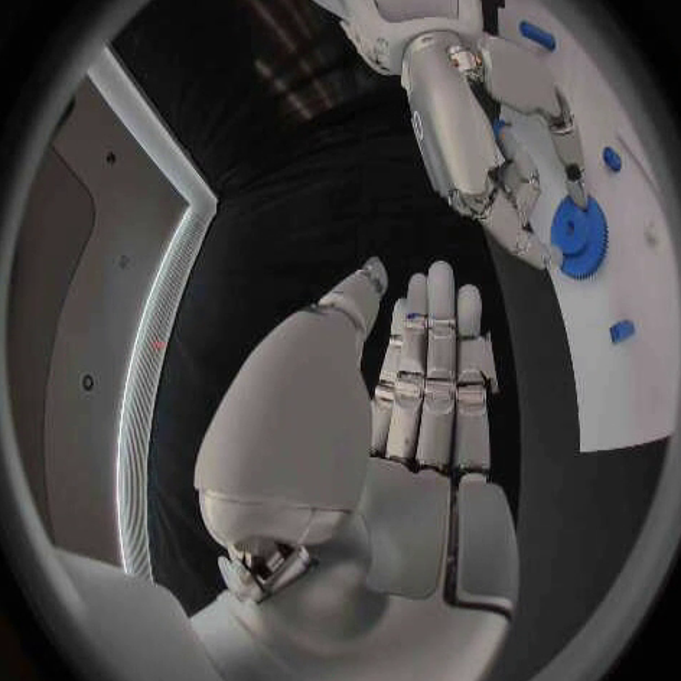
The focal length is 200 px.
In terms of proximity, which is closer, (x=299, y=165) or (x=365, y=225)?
(x=365, y=225)

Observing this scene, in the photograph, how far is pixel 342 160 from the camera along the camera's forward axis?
3.413ft

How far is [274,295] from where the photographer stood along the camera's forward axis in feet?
2.869

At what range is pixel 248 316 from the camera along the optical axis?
897 millimetres

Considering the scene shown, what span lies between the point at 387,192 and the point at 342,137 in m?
0.697

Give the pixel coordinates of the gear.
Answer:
[582, 238]

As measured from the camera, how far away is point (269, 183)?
124.8 cm

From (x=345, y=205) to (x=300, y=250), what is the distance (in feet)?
0.946

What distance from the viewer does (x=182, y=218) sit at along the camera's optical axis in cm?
122.6

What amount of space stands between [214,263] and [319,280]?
0.902 metres

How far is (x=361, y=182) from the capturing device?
3.017 ft

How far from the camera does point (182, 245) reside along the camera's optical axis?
123.2cm

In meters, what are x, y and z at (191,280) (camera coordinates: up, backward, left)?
(0.370, -1.247, 1.154)

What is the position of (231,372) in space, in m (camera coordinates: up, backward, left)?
(-0.120, -0.834, 0.507)

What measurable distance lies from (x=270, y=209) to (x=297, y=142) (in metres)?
0.679

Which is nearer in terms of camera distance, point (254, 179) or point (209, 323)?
point (209, 323)

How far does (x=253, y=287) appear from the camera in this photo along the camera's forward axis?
37.20 inches
